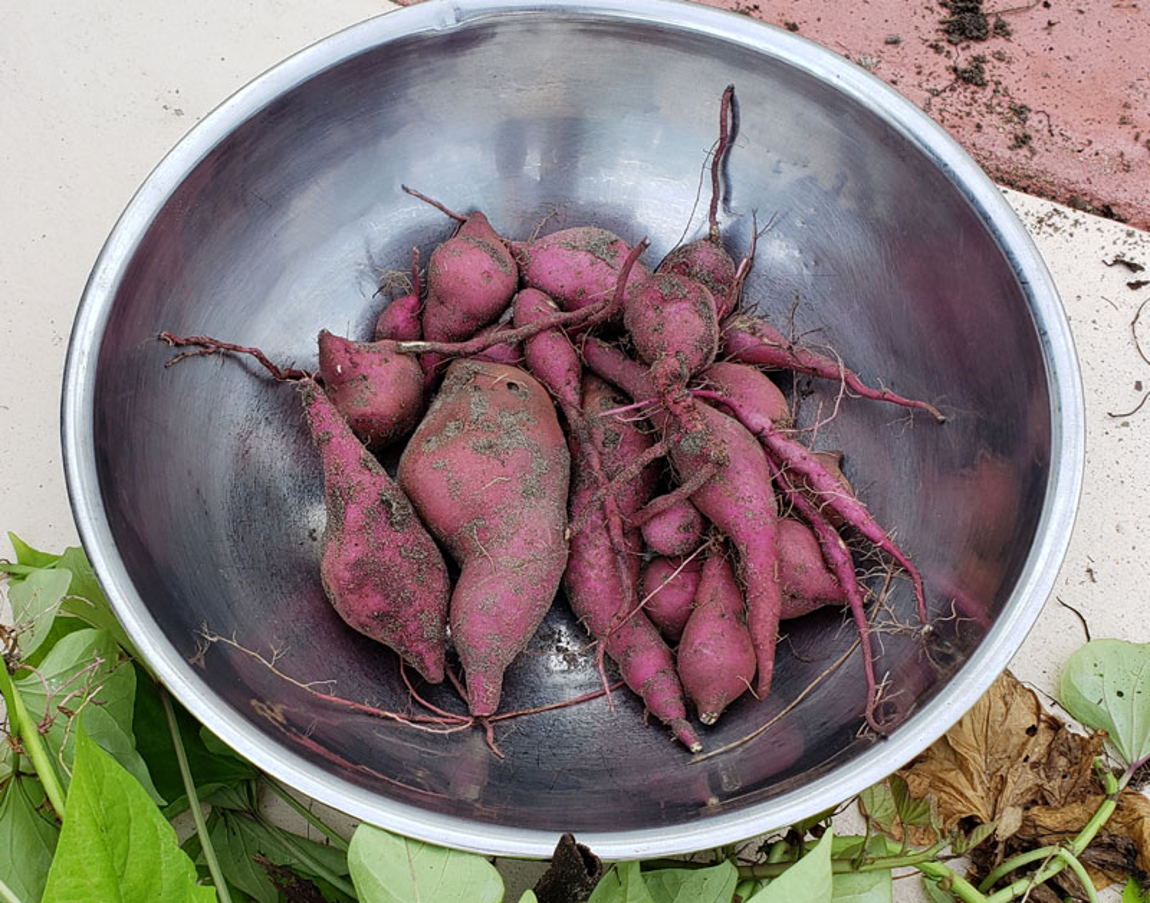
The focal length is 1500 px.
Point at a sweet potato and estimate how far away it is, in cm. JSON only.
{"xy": [604, 575], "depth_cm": 65.2}
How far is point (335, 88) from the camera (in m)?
0.682
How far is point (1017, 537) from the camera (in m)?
0.618
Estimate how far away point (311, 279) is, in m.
0.708
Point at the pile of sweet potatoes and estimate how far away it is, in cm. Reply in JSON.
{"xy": [582, 468], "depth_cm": 66.4}
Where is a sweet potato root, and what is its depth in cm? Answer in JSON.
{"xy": [493, 511], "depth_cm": 63.7}
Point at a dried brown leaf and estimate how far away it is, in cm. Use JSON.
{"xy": [1004, 761], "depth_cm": 69.3}
